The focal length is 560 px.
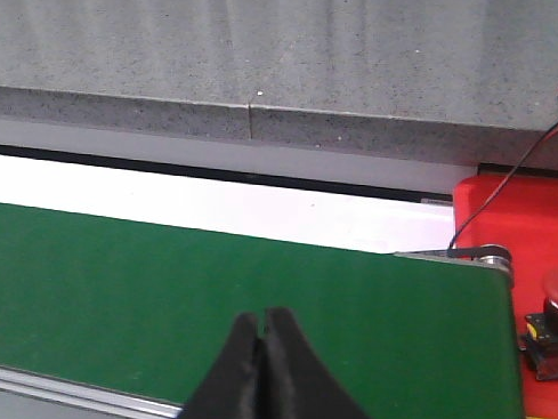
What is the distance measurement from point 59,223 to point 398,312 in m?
0.271

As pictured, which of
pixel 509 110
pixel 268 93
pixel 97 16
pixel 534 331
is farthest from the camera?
pixel 97 16

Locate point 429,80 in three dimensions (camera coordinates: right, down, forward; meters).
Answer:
(0.152, -0.130, 0.573)

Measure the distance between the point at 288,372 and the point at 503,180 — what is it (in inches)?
18.30

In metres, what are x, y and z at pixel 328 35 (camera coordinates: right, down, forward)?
(0.060, -0.211, 0.686)

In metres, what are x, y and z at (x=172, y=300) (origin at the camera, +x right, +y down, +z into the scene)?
(-0.071, 0.061, 0.373)

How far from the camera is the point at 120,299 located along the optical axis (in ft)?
1.230

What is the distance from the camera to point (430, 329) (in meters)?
0.348

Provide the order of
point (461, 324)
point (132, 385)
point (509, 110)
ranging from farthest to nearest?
point (509, 110) > point (461, 324) > point (132, 385)

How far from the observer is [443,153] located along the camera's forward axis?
0.523 metres

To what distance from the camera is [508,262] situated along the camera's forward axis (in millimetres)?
393

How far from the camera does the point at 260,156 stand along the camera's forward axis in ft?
1.934

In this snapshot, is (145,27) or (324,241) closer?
(324,241)

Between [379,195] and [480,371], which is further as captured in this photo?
[379,195]

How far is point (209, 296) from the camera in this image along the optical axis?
37.6cm

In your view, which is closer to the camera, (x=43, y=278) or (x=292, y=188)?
(x=43, y=278)

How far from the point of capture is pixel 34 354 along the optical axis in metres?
0.340

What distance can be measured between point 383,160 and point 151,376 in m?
0.324

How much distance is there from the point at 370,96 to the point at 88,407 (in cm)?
37.3

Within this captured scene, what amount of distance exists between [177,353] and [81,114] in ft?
1.161

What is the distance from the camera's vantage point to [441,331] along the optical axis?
34.6 cm

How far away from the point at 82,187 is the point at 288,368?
0.568 metres

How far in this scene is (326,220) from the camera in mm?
551
